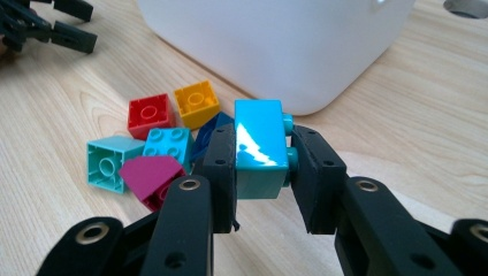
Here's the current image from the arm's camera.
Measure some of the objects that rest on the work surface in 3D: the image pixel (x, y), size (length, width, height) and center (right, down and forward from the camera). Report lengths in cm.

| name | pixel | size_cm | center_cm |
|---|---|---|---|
| red toy brick | [146, 114] | [3.6, 3.5, 2.3] | [-7.4, -1.4, 20.6] |

